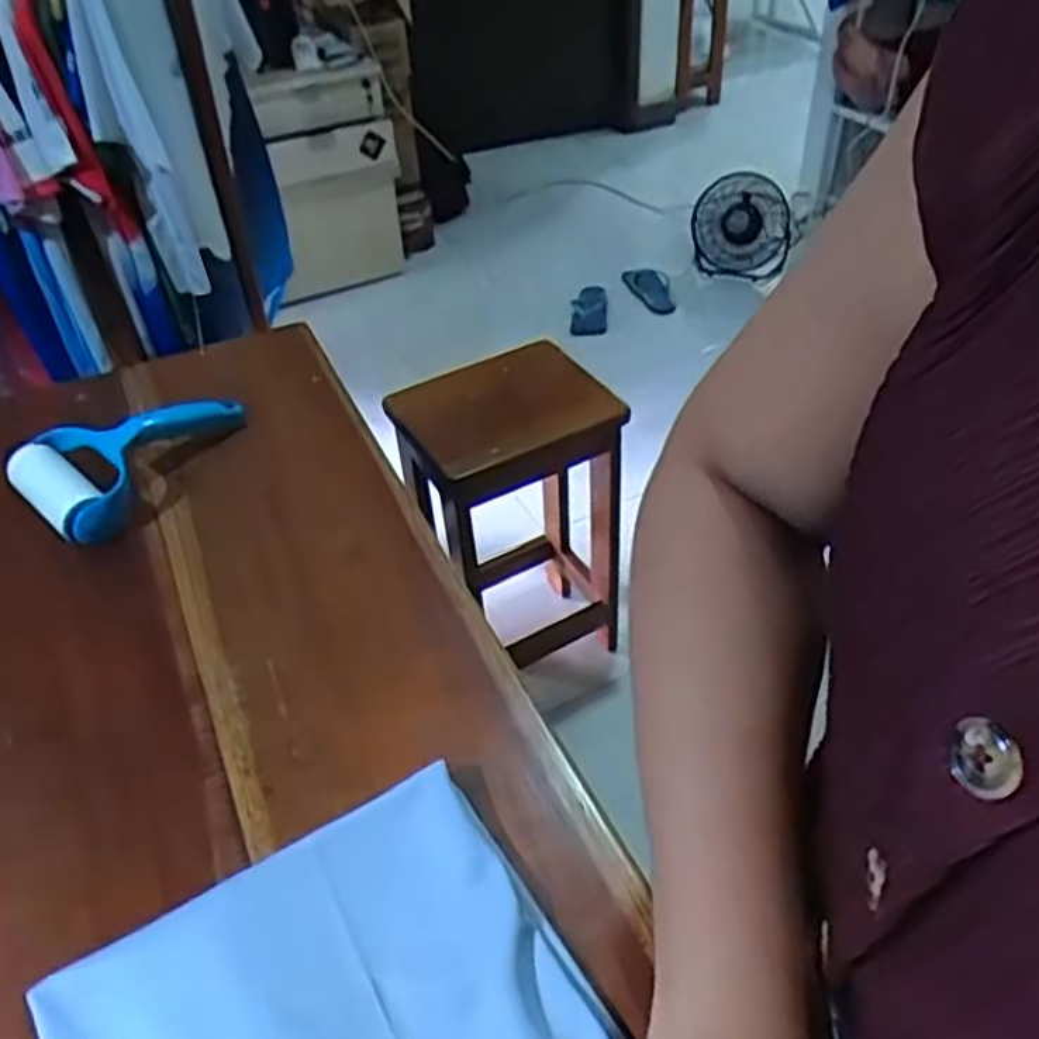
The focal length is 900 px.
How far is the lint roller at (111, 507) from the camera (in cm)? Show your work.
Opposite edges: (67, 543), (229, 400)
Real size ~ 18.1 cm
Apparent size = sqrt((229 - 67)**2 + (543 - 400)**2) = 216 px
Distance = focal length * real size / apparent size = 900 * 18.1 / 216 = 75.4 cm
